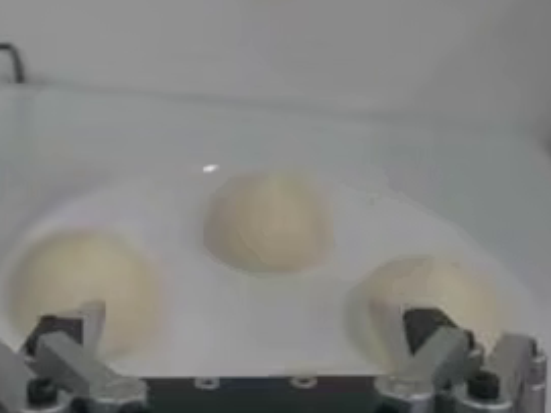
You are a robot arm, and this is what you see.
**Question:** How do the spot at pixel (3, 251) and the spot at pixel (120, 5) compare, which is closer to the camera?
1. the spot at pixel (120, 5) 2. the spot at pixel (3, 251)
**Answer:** 2. the spot at pixel (3, 251)

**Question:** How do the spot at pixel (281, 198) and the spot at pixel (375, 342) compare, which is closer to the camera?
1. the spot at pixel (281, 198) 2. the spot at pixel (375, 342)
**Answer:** 2. the spot at pixel (375, 342)

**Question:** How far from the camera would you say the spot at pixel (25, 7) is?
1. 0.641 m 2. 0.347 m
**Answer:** 1. 0.641 m

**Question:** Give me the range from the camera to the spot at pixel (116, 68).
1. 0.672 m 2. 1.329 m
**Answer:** 1. 0.672 m

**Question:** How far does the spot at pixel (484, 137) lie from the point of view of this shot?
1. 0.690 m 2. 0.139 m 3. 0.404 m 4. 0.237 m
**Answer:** 1. 0.690 m

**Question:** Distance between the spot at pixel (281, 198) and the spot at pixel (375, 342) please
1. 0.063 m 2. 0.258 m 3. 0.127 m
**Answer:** 3. 0.127 m

